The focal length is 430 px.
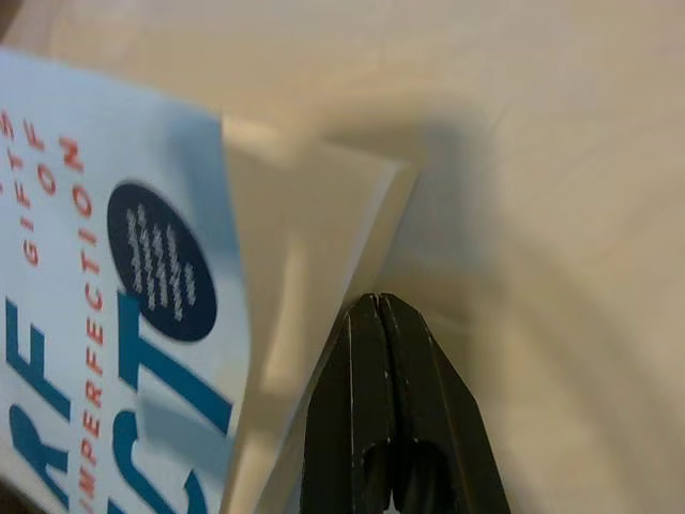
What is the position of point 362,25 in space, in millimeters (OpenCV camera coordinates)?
(5, -59, 114)

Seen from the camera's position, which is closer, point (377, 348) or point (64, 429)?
point (377, 348)

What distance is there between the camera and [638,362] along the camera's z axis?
8.7 cm

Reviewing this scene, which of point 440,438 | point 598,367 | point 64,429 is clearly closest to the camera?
point 440,438

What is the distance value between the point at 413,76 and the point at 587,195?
0.156 ft

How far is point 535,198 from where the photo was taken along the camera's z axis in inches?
3.72

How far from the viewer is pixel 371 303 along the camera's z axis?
9.0cm

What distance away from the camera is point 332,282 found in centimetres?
10.1

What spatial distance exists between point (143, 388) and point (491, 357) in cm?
8.2

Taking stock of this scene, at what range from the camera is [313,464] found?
0.063 metres

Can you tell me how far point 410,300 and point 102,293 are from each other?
7.8 centimetres

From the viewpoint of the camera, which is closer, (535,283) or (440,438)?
(440,438)

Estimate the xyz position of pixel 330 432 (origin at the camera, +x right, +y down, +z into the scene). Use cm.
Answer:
(-0.2, 2.7, 6.7)

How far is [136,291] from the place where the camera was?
101 mm

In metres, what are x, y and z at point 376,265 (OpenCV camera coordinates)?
(0.008, 0.003, 0.099)

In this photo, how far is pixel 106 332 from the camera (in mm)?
111

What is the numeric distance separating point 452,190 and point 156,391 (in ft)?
0.274

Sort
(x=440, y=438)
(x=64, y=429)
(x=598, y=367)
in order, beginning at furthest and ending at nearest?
(x=64, y=429) > (x=598, y=367) > (x=440, y=438)

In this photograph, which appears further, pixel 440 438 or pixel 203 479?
pixel 203 479

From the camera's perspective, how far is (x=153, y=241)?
0.096 metres

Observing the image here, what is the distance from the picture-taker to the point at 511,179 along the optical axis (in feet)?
0.316
